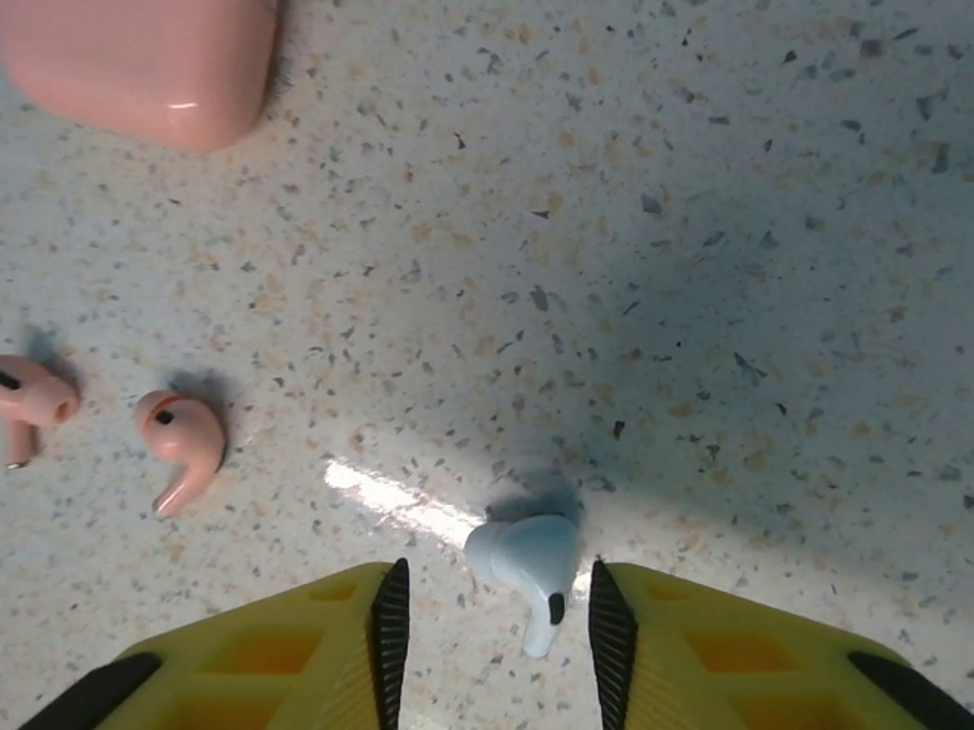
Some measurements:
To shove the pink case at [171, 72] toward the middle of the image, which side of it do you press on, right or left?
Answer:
left
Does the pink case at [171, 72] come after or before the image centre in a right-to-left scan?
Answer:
after
